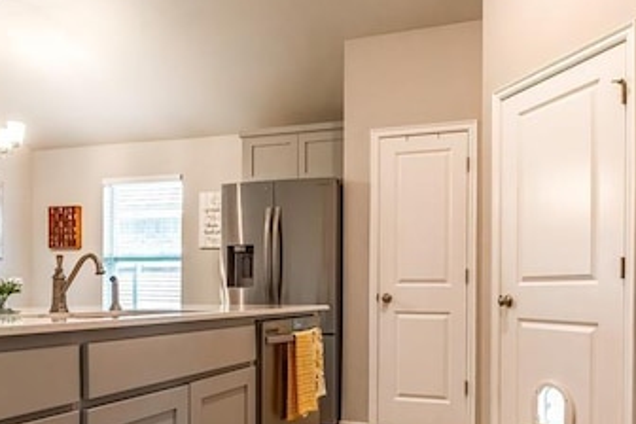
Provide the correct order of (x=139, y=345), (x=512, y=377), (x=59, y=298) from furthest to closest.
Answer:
(x=512, y=377) > (x=59, y=298) > (x=139, y=345)

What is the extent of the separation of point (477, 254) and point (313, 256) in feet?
3.87

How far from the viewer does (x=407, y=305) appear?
4021mm

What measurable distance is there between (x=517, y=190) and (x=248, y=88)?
2828 mm

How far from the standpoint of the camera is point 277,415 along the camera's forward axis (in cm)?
248

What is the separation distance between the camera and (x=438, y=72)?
13.9 feet

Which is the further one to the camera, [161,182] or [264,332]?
[161,182]

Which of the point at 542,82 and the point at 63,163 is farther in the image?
the point at 63,163

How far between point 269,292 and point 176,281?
1.87 metres

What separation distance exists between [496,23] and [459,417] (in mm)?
2502

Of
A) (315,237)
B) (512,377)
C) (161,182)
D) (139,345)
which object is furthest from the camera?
(161,182)

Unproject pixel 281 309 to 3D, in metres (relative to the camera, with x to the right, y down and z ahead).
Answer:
(-0.18, 0.47, 2.68)

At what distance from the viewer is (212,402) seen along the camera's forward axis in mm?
1999

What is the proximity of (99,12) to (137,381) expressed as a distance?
379cm

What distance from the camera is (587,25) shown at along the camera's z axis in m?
2.84

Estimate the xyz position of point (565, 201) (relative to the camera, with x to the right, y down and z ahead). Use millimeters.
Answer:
(1206, -38, 2858)

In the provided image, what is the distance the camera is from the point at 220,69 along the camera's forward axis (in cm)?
508

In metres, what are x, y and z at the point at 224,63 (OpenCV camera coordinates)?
(-0.79, -1.22, 5.01)

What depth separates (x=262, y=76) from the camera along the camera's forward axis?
5.10m

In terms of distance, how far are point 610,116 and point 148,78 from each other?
3.92 m

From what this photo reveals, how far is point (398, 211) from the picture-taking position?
4.14 metres

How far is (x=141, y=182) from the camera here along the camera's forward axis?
20.1ft

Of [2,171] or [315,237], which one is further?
[2,171]
